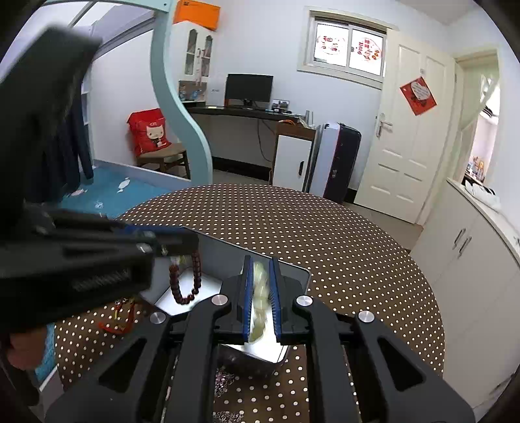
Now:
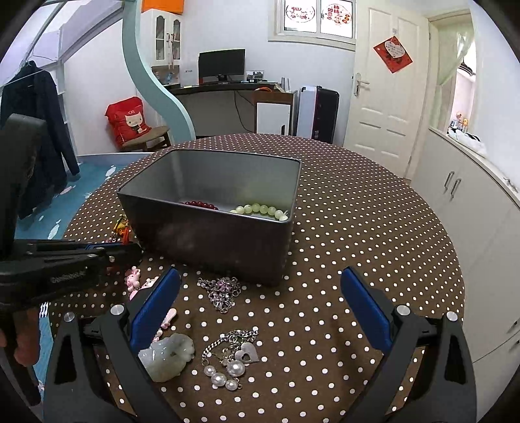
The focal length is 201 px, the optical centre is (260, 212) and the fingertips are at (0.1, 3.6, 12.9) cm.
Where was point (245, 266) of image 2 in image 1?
[240, 364]
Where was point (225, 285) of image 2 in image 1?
[220, 377]
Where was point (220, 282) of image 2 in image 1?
[216, 372]
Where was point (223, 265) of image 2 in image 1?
[220, 360]
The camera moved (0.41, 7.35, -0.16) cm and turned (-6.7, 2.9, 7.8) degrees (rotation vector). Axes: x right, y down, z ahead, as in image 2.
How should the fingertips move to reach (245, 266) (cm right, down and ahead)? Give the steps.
In image 1: (240, 364)
Lens distortion: too large to triangulate
Estimated depth ~ 14.5 cm
Right of the camera ~ -1.1 cm
Down from the camera ~ 4.1 cm
Offset = (right, down, depth) - fingertips = (-1.1, 4.1, 14.5) - (0.1, 3.6, 12.9) = (-1.2, 0.5, 1.6) cm
Between the fingers? maybe
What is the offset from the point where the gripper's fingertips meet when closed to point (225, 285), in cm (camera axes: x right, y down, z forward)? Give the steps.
In image 1: (220, 377)
Lens distortion: too large to triangulate
Estimated depth ~ 14.6 cm
Right of the camera ~ -2.7 cm
Down from the camera ~ 5.6 cm
Offset = (right, down, depth) - fingertips = (-2.7, 5.6, 14.6) - (0.1, 3.6, 12.9) = (-2.8, 2.0, 1.7) cm
Between the fingers? no
